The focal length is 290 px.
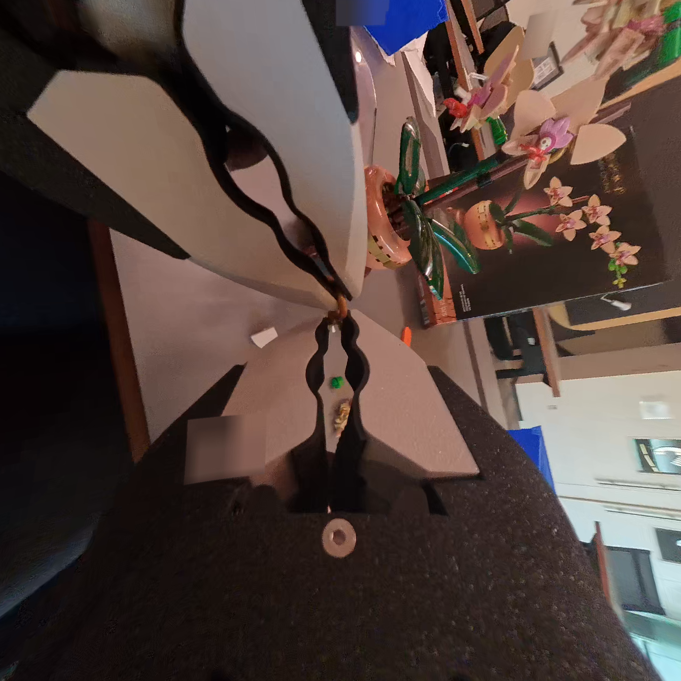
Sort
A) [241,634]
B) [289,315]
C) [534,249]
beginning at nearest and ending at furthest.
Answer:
1. [241,634]
2. [289,315]
3. [534,249]

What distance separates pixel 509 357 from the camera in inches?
86.26

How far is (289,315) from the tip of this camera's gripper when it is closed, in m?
0.085

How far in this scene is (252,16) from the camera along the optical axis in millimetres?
60

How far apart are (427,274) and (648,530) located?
569.8 cm

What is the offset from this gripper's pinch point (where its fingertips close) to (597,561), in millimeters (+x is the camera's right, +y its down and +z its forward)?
(1594, 1384, 1631)

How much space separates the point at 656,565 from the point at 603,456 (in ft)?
4.566

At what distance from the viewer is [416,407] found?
79 mm

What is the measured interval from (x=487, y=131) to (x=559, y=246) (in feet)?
7.081

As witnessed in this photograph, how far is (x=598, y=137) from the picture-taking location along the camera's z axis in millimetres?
135

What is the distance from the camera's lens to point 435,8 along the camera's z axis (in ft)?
1.414

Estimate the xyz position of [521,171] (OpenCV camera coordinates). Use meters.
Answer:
(0.224, -0.209, 0.353)

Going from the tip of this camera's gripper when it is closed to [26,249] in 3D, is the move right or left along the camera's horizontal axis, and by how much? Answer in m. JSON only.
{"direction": "left", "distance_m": 0.127}

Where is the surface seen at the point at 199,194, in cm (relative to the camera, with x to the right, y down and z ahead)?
(-3.7, -3.8, 7.5)

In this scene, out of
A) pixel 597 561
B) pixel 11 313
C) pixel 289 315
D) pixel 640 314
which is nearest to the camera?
pixel 11 313

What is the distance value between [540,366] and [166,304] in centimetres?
188.5

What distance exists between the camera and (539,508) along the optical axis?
0.057 m

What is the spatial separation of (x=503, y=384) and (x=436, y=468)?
464.1 cm

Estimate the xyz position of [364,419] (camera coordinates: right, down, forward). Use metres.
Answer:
(0.006, 0.021, 0.075)

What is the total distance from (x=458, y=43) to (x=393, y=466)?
2.475 m

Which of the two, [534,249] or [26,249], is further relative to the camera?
[534,249]

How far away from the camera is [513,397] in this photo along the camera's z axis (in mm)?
4354

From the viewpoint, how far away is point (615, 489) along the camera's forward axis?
12.338 feet

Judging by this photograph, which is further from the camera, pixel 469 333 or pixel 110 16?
pixel 469 333

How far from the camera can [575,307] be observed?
1.348 ft

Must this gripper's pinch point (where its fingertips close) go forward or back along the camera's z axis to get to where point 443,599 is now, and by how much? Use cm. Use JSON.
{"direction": "back", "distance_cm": 10.0}
